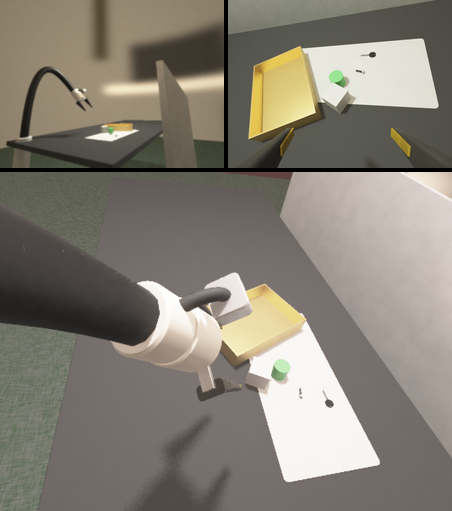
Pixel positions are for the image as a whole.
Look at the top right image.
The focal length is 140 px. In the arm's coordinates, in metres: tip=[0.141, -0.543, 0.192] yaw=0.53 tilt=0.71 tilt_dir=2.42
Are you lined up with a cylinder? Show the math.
Cylinder: pixel (337, 78)
Where the gripper would land, going straight down: (360, 150)
Gap right in the image ≈ -0.038 m
Gap up in the image ≈ 0.173 m
Image right, in the arm's axes = (cos(yaw), sin(yaw)) = (cos(0.53), sin(0.53)) = (0.863, 0.506)
Image up, in the arm's axes = (-sin(yaw), cos(yaw)) = (-0.506, 0.863)
Move = gap right * image right + gap up * image up = -0.038 * (0.863, 0.506) + 0.173 * (-0.506, 0.863) = (-0.120, 0.130) m
Target = tip + move = (0.141, -0.543) + (-0.120, 0.130) = (0.021, -0.413) m
Length of the move = sqrt((-0.120)^2 + 0.130^2) = 0.177 m
Lined up (within 0.02 m)? 0.177 >= 0.02, so no
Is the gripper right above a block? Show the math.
Block: pixel (336, 97)
Where the gripper would land, going straight down: (360, 150)
Gap right in the image ≈ -0.039 m
Gap up in the image ≈ 0.111 m
Image right, in the arm's axes = (cos(yaw), sin(yaw)) = (cos(0.53), sin(0.53)) = (0.863, 0.506)
Image up, in the arm's axes = (-sin(yaw), cos(yaw)) = (-0.506, 0.863)
Move = gap right * image right + gap up * image up = -0.039 * (0.863, 0.506) + 0.111 * (-0.506, 0.863) = (-0.090, 0.076) m
Target = tip + move = (0.141, -0.543) + (-0.090, 0.076) = (0.051, -0.467) m
Length of the move = sqrt((-0.090)^2 + 0.076^2) = 0.118 m
Lined up (within 0.02 m)? 0.118 >= 0.02, so no
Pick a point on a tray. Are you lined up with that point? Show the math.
Tray: pixel (282, 95)
Where the gripper would land, going straight down: (360, 150)
Gap right in the image ≈ -0.227 m
Gap up in the image ≈ 0.162 m
Image right, in the arm's axes = (cos(yaw), sin(yaw)) = (cos(0.53), sin(0.53)) = (0.863, 0.506)
Image up, in the arm's axes = (-sin(yaw), cos(yaw)) = (-0.506, 0.863)
Move = gap right * image right + gap up * image up = -0.227 * (0.863, 0.506) + 0.162 * (-0.506, 0.863) = (-0.278, 0.025) m
Target = tip + move = (0.141, -0.543) + (-0.278, 0.025) = (-0.137, -0.518) m
Length of the move = sqrt((-0.278)^2 + 0.025^2) = 0.279 m
Lined up (within 0.02 m)? 0.279 >= 0.02, so no
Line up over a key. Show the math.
Key: pixel (370, 54)
Where the gripper would land, going straight down: (360, 150)
Gap right in the image ≈ 0.060 m
Gap up in the image ≈ 0.265 m
Image right, in the arm's axes = (cos(yaw), sin(yaw)) = (cos(0.53), sin(0.53)) = (0.863, 0.506)
Image up, in the arm's axes = (-sin(yaw), cos(yaw)) = (-0.506, 0.863)
Move = gap right * image right + gap up * image up = 0.060 * (0.863, 0.506) + 0.265 * (-0.506, 0.863) = (-0.082, 0.259) m
Target = tip + move = (0.141, -0.543) + (-0.082, 0.259) = (0.059, -0.284) m
Length of the move = sqrt((-0.082)^2 + 0.259^2) = 0.272 m
Lined up already (within 0.02 m)? 0.272 >= 0.02, so no
